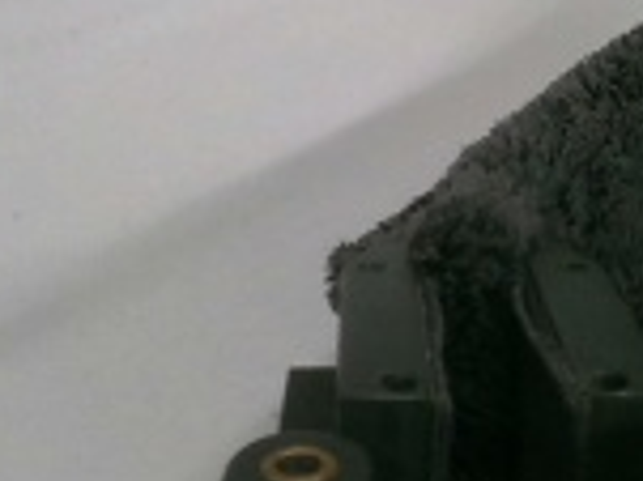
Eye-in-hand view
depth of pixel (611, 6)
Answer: around 20.7 cm
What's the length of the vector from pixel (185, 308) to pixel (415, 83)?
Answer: around 6.8 cm
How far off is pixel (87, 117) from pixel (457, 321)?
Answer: around 9.2 cm
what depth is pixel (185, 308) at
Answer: around 14.9 cm
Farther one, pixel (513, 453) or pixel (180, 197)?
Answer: pixel (180, 197)
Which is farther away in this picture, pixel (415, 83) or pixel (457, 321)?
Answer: pixel (415, 83)
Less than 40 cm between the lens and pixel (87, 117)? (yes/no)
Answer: yes
